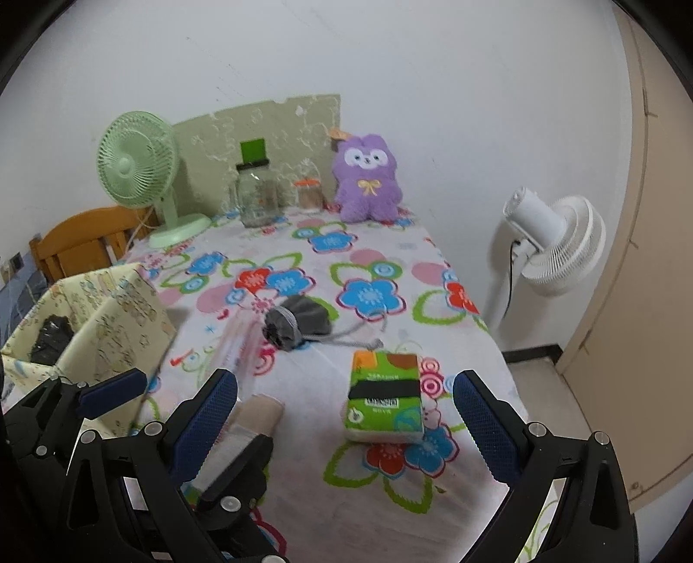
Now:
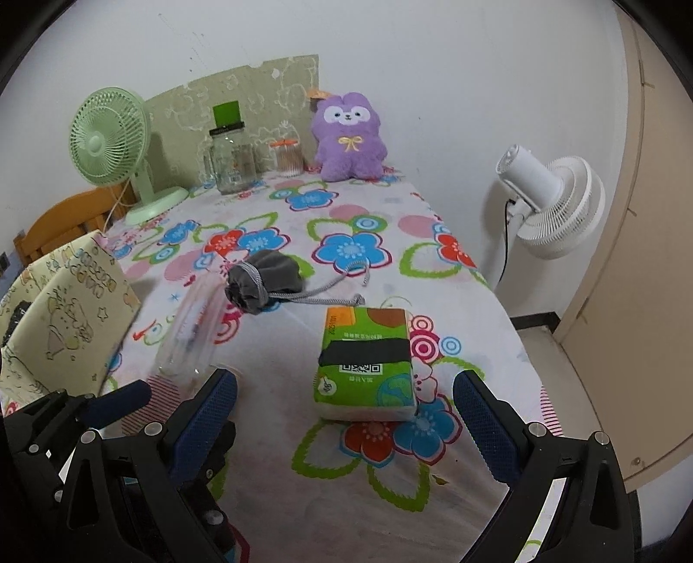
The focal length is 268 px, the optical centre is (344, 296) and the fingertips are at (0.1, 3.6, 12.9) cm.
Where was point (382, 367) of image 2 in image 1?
[399, 401]
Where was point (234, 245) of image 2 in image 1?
[263, 284]
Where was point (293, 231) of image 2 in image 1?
[317, 274]
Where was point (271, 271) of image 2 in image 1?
[305, 317]
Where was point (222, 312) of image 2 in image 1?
[259, 347]
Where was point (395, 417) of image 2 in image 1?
[406, 440]
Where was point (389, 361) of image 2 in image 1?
[404, 396]
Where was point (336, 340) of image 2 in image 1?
[362, 379]
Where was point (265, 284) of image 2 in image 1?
[300, 328]
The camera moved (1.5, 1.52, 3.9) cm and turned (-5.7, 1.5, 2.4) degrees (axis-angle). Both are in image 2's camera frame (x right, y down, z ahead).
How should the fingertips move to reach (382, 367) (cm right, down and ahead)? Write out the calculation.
In image 1: (399, 401)
Lens distortion: too large to triangulate
Depth by eye ≈ 14.1 cm
Right of the camera ≈ 2.1 cm
Down from the camera ≈ 3.9 cm
From the fingertips = (right, down, depth) − fingertips = (2.1, 3.9, 14.1) − (0.1, 3.6, 12.9) = (2.0, 0.3, 1.2) cm
Between the fingers? maybe
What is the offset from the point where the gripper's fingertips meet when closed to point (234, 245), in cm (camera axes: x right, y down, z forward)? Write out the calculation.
In image 1: (263, 284)
Lens distortion: too large to triangulate
Depth by eye ≈ 30.2 cm
Right of the camera ≈ -13.4 cm
Down from the camera ≈ -6.2 cm
From the fingertips = (right, down, depth) − fingertips = (-13.4, -6.2, 30.2) − (0.1, 3.6, 12.9) = (-13.5, -9.8, 17.3) cm
Between the fingers? no
